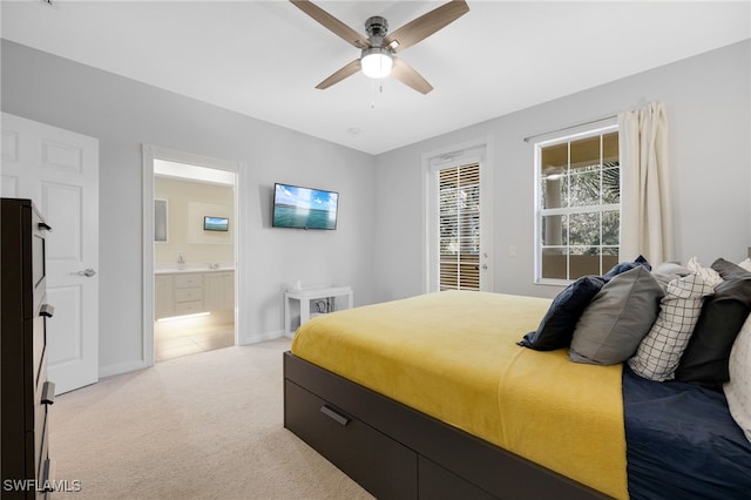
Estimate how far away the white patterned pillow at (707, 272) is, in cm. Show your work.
Edges: (688, 260), (720, 284)
Real size: about 18.5 cm
Apparent size = sqrt((720 - 688)^2 + (284 - 260)^2) = 40 px
Focal length: about 320 px
Distance = focal length * real size / apparent size = 320 * 18.5 / 40 = 148.0 cm
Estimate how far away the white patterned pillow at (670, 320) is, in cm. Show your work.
Edges: (699, 275), (646, 379)
Real size: about 39.5 cm
Apparent size = sqrt((699 - 646)^2 + (379 - 275)^2) = 117 px
Distance = focal length * real size / apparent size = 320 * 39.5 / 117 = 108.0 cm
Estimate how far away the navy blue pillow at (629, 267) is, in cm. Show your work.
Edges: (602, 277), (650, 264)
Real size: about 27.4 cm
Apparent size = sqrt((650 - 602)^2 + (277 - 264)^2) = 50 px
Distance = focal length * real size / apparent size = 320 * 27.4 / 50 = 175.4 cm
